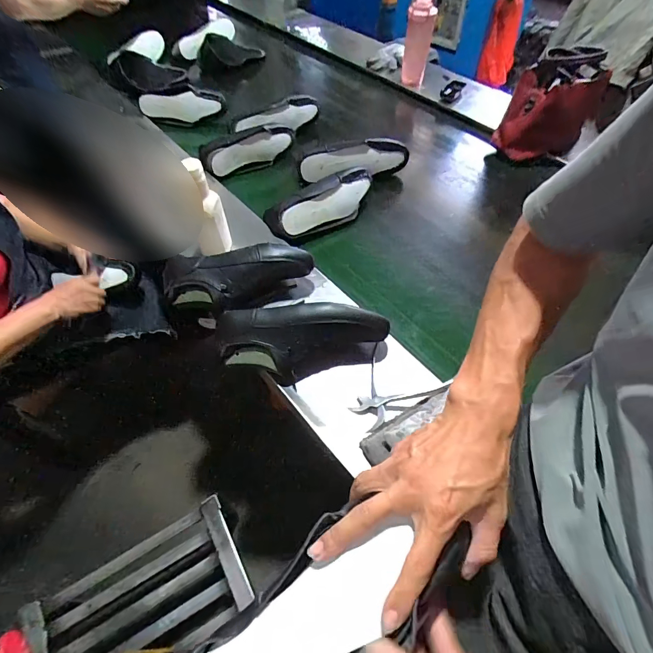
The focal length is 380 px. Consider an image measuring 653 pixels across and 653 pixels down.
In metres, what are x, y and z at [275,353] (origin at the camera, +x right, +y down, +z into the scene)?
(-0.085, 0.046, 0.641)

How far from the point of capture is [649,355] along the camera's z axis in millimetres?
250

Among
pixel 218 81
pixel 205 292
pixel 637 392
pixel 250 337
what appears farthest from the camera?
pixel 218 81

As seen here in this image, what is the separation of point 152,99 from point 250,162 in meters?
0.418

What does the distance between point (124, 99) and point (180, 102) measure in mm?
276

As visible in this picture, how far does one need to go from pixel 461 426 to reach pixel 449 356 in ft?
1.268

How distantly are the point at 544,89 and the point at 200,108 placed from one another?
3.153ft

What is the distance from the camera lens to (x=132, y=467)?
1321 mm

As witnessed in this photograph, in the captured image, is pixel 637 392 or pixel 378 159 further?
pixel 378 159

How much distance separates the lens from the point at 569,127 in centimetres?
106.7

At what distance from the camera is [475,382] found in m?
0.347

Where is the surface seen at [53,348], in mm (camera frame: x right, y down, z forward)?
(-678, 55, 952)

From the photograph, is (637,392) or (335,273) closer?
(637,392)

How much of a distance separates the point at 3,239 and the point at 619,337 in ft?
3.779

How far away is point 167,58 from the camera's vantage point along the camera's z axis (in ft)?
4.725

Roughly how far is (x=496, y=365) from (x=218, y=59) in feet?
5.557

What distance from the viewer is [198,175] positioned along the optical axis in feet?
2.250

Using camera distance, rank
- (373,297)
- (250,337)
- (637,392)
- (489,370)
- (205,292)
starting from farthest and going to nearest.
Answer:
(373,297), (205,292), (250,337), (489,370), (637,392)

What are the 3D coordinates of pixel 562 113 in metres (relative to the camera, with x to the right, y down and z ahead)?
(0.637, -0.574, 1.033)

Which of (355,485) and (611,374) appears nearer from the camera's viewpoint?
(611,374)

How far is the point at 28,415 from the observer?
1.125m

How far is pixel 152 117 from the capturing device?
119.9 cm

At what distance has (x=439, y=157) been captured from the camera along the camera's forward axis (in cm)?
116.9
